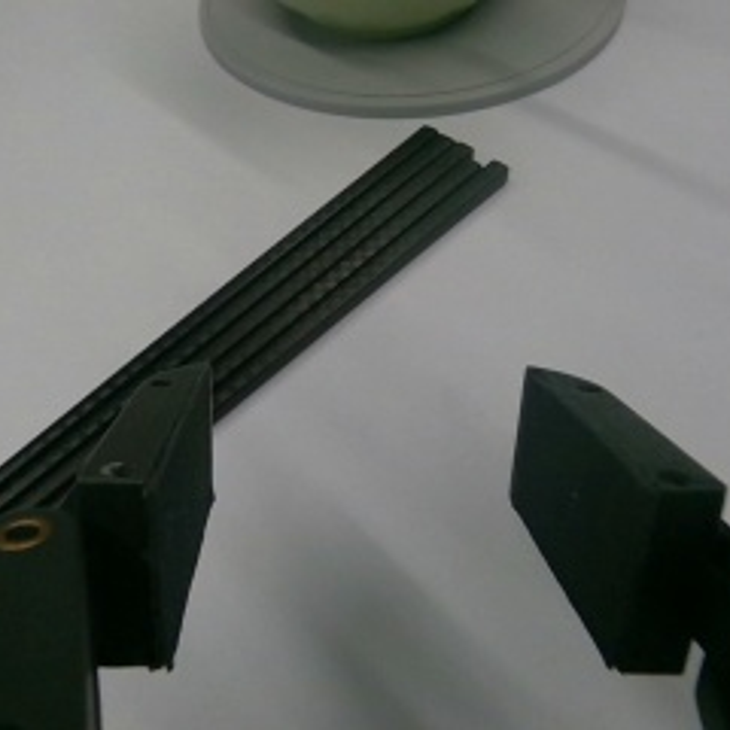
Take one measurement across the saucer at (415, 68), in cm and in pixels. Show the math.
Actual size ≈ 12.7 cm
Opposite edges: (217, 59), (588, 59)
Size in the image = 588 − 217 = 371 px
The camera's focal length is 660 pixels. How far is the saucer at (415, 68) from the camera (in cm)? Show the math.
Distance = focal length × actual size / size in the image = 660 × 12.7 / 371 = 22.6 cm
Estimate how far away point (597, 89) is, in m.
0.21
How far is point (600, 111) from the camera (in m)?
0.21
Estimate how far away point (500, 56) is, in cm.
22.0
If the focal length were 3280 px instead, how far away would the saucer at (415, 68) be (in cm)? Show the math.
Distance = focal length × actual size / size in the image = 3280 × 12.7 / 371 = 112.3 cm
